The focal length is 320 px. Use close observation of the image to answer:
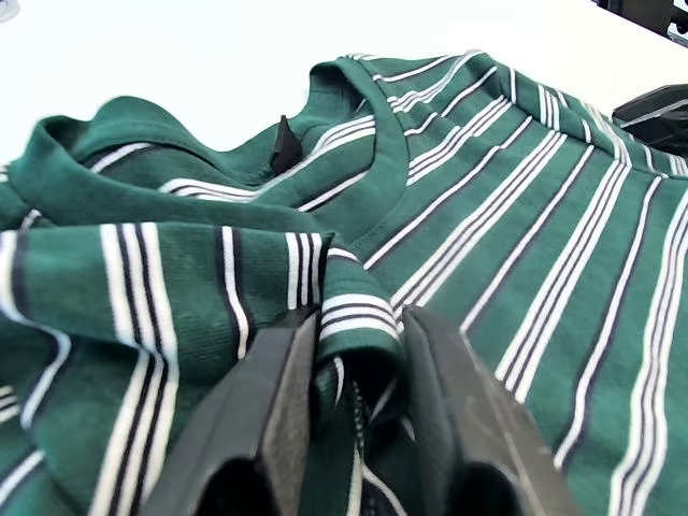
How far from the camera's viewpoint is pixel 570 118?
0.204 m

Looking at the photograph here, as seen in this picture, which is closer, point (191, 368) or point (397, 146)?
point (191, 368)

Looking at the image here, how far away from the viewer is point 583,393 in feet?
0.311

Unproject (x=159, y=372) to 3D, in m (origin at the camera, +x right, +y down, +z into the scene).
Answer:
(-0.044, 0.021, 0.075)

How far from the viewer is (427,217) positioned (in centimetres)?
12.8

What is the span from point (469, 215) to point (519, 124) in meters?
0.086

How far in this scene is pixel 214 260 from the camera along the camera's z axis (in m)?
0.082

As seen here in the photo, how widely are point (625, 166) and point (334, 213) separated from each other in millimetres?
191

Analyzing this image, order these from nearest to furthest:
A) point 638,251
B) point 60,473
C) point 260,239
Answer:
point 60,473 → point 260,239 → point 638,251

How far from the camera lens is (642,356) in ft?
0.343

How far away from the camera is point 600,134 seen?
201 millimetres

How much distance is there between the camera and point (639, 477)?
8.2cm

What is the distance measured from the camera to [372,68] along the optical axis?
169 mm

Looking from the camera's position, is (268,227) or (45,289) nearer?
(45,289)

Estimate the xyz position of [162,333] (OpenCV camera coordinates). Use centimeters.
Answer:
(-4.2, 1.2, 7.2)

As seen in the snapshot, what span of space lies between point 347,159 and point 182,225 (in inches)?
2.87

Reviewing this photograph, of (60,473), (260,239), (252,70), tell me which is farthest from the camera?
(252,70)

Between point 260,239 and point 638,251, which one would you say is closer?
point 260,239

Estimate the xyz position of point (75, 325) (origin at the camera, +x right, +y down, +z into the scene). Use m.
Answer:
(-0.058, 0.009, 0.069)

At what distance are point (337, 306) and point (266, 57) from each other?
0.199 metres

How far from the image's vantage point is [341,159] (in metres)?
0.129

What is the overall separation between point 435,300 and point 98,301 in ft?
0.299

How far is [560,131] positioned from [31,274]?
25.5cm
